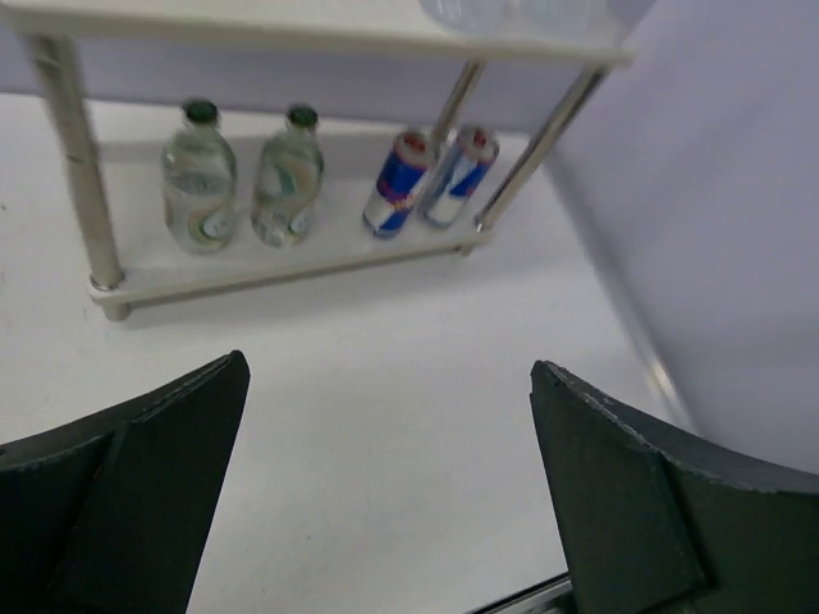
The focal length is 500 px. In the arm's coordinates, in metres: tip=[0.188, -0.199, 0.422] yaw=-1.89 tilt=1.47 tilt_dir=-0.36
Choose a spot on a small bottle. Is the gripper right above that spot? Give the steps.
Small bottle: pixel (291, 160)
Going straight down, the gripper lands at: (227, 546)
Gap right in the image ≈ -0.026 m, ignoring height (the point only appears right of the landing spot because of the viewpoint)
Gap up in the image ≈ 0.303 m
Image right, in the arm's axes = (cos(yaw), sin(yaw)) = (cos(-1.89), sin(-1.89)) = (-0.314, -0.949)
Image up, in the arm's axes = (-sin(yaw), cos(yaw)) = (0.949, -0.314)
Move = gap right * image right + gap up * image up = -0.026 * (-0.314, -0.949) + 0.303 * (0.949, -0.314) = (0.296, -0.070) m
Target = tip + move = (0.188, -0.199) + (0.296, -0.070) = (0.484, -0.269) m
Length of the move = sqrt(0.296^2 + (-0.070)^2) = 0.304 m
Lined up (within 0.02 m)? 0.304 >= 0.02, so no
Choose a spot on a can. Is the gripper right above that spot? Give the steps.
Can: pixel (405, 175)
Going straight down, the gripper lands at: (227, 546)
Gap right in the image ≈ 0.092 m
Gap up in the image ≈ 0.344 m
Image right, in the arm's axes = (cos(yaw), sin(yaw)) = (cos(-1.89), sin(-1.89)) = (-0.314, -0.949)
Image up, in the arm's axes = (-sin(yaw), cos(yaw)) = (0.949, -0.314)
Move = gap right * image right + gap up * image up = 0.092 * (-0.314, -0.949) + 0.344 * (0.949, -0.314) = (0.298, -0.195) m
Target = tip + move = (0.188, -0.199) + (0.298, -0.195) = (0.486, -0.394) m
Length of the move = sqrt(0.298^2 + (-0.195)^2) = 0.356 m
Lined up (within 0.02 m)? 0.356 >= 0.02, so no
